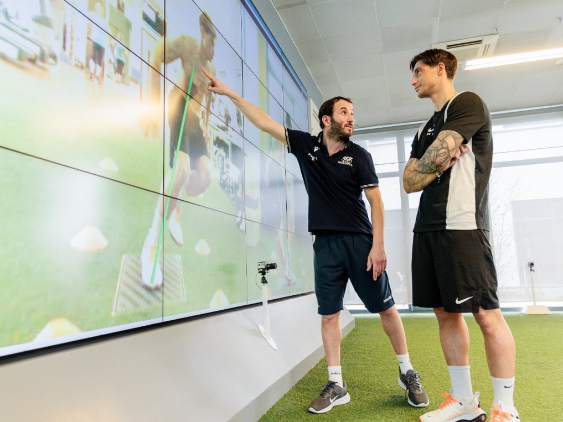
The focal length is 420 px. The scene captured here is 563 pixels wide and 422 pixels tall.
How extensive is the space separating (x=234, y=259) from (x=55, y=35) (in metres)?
1.43

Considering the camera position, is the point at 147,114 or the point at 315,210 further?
the point at 315,210

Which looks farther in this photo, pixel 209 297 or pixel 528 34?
pixel 528 34

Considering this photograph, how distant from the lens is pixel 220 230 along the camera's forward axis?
7.28 feet

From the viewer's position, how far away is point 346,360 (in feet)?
8.84

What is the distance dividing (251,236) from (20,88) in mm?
1702

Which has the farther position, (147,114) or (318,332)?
(318,332)

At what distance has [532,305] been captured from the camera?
18.9 ft

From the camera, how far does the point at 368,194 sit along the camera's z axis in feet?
6.44

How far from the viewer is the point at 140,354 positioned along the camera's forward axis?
1364 mm

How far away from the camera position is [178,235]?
180 cm

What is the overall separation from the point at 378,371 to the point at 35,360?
184cm

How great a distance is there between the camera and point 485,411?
165 centimetres

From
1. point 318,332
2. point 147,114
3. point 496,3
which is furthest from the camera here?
point 496,3

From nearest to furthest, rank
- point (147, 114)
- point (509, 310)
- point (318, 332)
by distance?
1. point (147, 114)
2. point (318, 332)
3. point (509, 310)

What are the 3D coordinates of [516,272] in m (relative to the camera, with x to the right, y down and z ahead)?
(3.53, 0.92, 6.22)

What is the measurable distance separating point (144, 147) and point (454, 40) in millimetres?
4010

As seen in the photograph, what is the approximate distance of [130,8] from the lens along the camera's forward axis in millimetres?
1613

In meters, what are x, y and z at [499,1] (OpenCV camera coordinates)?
(2.02, -1.94, 3.85)

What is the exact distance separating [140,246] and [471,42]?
4.33 m

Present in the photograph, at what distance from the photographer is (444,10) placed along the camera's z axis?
3.98 meters

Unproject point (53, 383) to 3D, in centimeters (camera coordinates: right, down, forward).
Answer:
(-55, 42, 103)

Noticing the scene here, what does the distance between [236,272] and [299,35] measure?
117 inches
